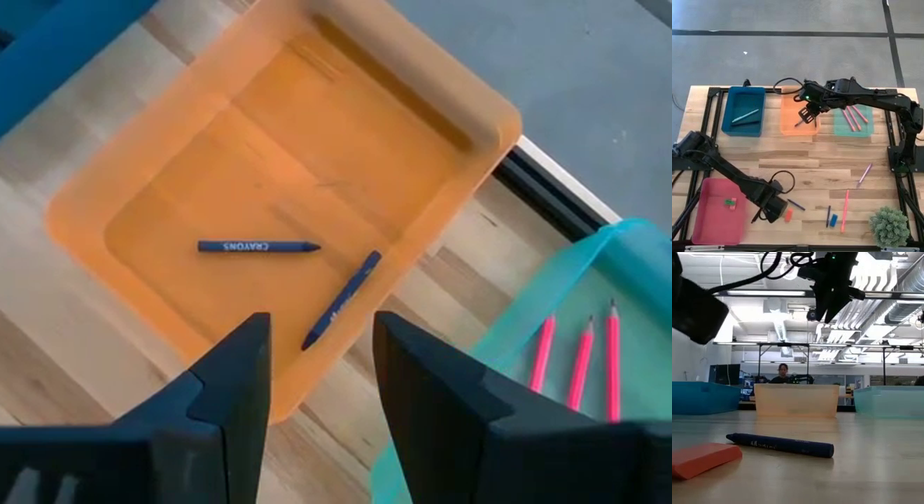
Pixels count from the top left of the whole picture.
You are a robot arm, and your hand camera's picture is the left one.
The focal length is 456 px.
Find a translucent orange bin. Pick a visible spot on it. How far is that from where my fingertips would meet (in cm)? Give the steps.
Where the fingertips would meet: pixel (329, 329), depth ≈ 10.9 cm
Translucent orange bin: pixel (290, 196), depth ≈ 34.2 cm
Ahead = object depth − fingertip depth = 34.2 − 10.9 = 23.3 cm
Right of the fingertips ≈ -0.7 cm
Down from the fingertips ≈ -6.0 cm
Distance = √(ahead² + right² + down²) = √(23.3² + (-0.7)² + (-6.0)²) = 24.1 cm
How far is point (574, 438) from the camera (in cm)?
4.3
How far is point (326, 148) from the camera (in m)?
0.35
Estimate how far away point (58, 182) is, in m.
0.33
